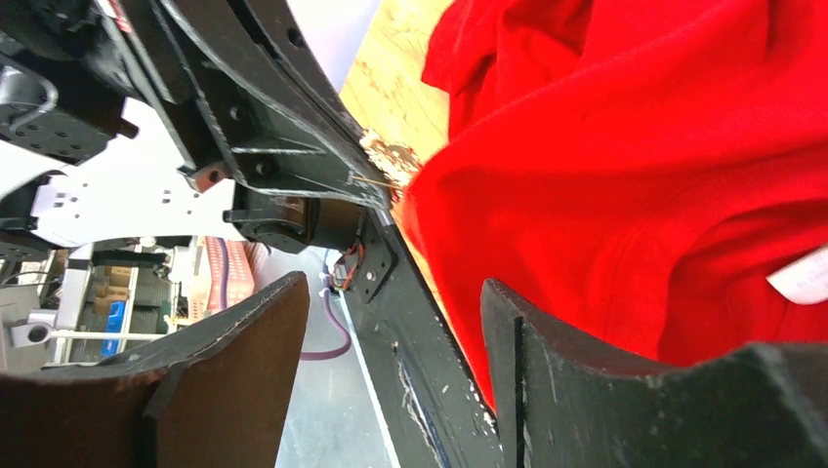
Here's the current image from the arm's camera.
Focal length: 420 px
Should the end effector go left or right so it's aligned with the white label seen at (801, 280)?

Right

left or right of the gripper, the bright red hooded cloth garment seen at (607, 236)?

Right

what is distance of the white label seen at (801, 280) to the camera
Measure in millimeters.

Around 169 millimeters

